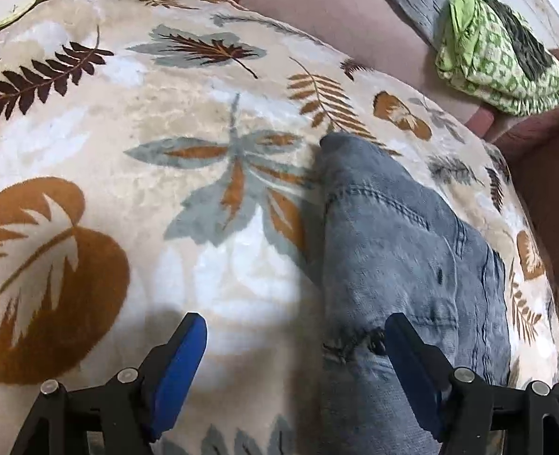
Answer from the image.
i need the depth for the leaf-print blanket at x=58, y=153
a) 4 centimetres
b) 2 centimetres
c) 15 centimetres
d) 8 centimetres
c) 15 centimetres
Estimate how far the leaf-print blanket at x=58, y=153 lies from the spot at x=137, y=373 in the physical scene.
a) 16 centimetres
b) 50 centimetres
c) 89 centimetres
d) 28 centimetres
a) 16 centimetres
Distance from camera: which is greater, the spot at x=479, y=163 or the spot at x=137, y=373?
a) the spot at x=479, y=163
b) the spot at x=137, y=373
a) the spot at x=479, y=163
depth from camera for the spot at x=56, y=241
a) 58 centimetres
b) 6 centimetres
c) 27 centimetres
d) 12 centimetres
d) 12 centimetres
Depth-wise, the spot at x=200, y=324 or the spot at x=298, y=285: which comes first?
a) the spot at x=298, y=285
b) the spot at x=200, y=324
b) the spot at x=200, y=324
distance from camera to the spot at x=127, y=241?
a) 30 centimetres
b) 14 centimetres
b) 14 centimetres
